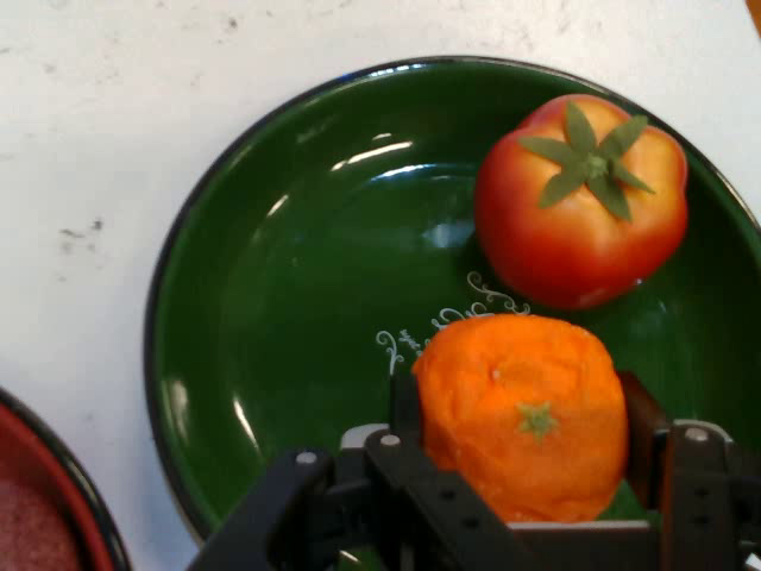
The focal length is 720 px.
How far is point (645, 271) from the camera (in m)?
0.24
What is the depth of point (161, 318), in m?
0.25
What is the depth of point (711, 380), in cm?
26.4
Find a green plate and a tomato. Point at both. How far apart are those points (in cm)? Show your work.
Green plate: at (297, 308), depth ~ 28.0 cm
Tomato: at (580, 200), depth ~ 23.2 cm
Gap in the image plane ~ 10.3 cm
Depth gap = 28.0 - 23.2 = 4.8 cm
Distance = sqrt(gap in the image plane**2 + depth gap**2) = sqrt(10.3**2 + 4.8**2) = 11.4 cm
